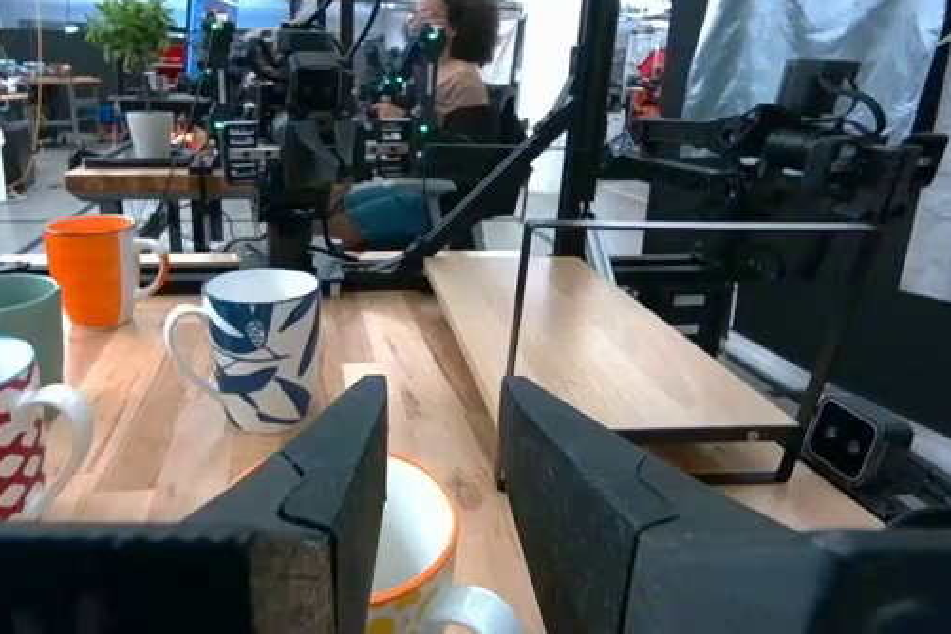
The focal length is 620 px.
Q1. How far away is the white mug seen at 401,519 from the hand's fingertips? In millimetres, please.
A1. 126 mm.

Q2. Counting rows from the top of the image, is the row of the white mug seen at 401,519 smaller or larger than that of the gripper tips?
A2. Larger.

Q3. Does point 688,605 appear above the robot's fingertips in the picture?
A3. No.

